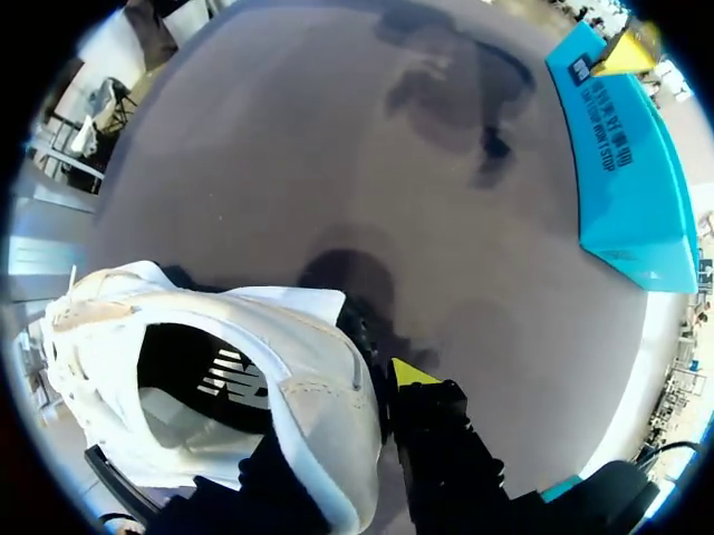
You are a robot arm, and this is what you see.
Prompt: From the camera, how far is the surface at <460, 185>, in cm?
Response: 17.4 cm

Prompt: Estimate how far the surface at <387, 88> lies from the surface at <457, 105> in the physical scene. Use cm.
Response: 7.0 cm

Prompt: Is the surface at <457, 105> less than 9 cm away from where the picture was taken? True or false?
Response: false

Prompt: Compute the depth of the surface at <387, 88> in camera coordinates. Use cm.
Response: 17.0 cm

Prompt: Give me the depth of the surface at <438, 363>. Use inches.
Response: 6.8 in

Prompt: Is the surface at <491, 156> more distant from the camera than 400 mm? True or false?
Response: false

